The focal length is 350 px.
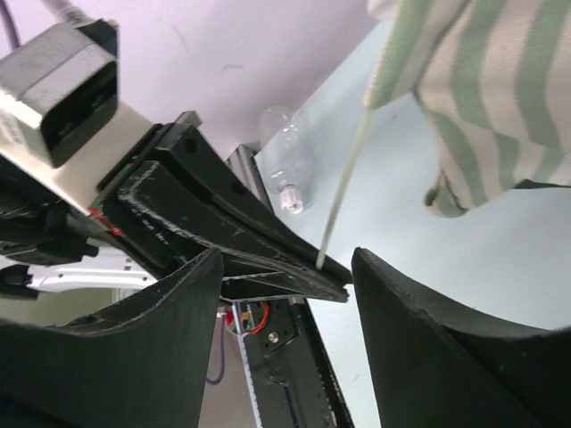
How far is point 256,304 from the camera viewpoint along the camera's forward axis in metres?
0.540

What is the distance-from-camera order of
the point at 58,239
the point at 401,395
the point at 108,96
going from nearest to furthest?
the point at 401,395, the point at 108,96, the point at 58,239

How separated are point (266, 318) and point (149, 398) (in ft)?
1.504

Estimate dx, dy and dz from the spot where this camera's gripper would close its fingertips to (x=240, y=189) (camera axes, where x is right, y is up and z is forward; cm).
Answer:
(-2.6, 3.2, 4.4)

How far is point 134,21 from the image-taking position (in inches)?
19.79

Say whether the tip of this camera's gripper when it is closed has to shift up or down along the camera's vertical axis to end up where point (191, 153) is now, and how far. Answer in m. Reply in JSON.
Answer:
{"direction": "up", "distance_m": 0.050}

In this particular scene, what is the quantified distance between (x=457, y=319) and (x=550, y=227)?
0.311 m

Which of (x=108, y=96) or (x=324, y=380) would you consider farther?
(x=324, y=380)

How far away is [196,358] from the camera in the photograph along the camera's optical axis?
10.6cm

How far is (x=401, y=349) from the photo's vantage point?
0.083m

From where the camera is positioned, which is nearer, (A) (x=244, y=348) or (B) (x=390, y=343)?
(B) (x=390, y=343)

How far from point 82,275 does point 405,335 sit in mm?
464

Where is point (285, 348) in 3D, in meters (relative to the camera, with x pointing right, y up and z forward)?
(-0.006, -0.184, 0.486)

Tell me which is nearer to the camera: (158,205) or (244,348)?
(158,205)

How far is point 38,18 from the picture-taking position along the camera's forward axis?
46.0 centimetres

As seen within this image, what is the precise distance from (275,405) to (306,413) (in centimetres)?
5.4

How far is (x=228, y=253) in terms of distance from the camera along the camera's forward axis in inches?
7.16

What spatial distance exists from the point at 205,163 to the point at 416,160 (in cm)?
32.0

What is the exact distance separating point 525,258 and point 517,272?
1.5 cm

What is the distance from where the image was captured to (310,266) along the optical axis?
0.189 metres

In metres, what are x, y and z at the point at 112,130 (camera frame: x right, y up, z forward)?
(-0.089, 0.043, 0.175)

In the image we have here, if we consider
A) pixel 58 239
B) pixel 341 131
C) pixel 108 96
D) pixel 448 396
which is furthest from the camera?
pixel 341 131

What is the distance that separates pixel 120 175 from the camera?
6.63 inches

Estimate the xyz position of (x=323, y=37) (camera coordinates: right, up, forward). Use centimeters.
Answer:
(5.8, 30.9, 59.8)

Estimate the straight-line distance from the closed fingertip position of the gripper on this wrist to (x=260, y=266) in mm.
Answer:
47

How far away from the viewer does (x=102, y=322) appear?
7.3cm

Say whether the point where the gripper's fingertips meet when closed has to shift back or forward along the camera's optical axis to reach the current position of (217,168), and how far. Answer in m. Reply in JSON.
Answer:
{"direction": "forward", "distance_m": 0.039}
